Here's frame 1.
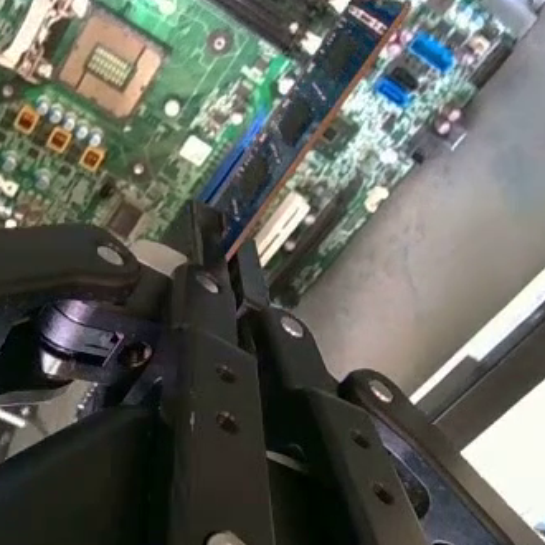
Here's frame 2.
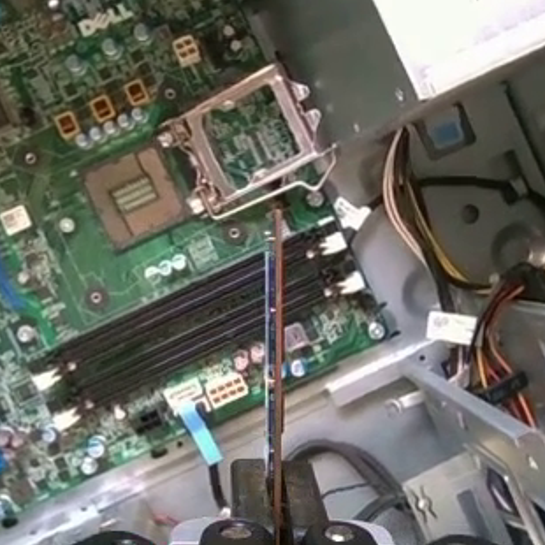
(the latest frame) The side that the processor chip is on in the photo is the left.
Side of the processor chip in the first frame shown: left.
